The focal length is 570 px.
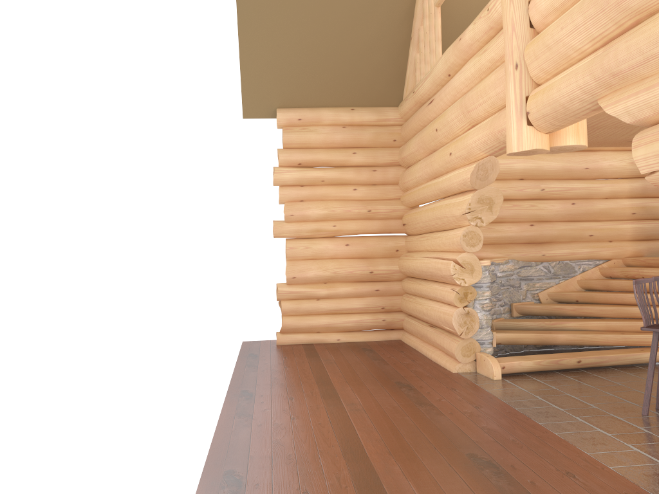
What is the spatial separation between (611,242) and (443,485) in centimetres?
664

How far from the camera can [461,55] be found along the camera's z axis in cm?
737

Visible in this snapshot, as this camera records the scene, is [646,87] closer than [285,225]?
Yes

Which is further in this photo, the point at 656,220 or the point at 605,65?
the point at 656,220

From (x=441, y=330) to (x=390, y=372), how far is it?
130cm

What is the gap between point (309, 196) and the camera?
34.8 ft

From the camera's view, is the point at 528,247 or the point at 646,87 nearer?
the point at 646,87

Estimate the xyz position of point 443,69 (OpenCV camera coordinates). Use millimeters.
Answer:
(1603, -2511, 8053)

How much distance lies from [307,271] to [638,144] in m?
7.30

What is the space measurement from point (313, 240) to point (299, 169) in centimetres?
135

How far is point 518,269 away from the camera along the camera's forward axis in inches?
360

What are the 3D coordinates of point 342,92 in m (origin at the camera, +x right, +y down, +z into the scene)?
(0.24, -2.85, 10.51)

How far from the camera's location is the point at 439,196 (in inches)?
339

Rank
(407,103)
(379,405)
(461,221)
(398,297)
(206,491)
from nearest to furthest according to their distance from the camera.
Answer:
(206,491)
(379,405)
(461,221)
(407,103)
(398,297)

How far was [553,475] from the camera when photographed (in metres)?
4.16

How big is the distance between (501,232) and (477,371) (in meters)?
2.44

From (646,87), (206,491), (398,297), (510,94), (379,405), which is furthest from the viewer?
(398,297)

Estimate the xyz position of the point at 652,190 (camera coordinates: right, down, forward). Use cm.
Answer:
(526, -93, 930)

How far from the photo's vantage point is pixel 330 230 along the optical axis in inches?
420

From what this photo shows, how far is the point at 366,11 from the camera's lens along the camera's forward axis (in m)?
9.63

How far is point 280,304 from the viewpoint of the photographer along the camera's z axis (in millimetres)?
10867

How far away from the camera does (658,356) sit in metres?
7.74

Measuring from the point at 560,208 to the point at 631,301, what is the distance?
1.76 m
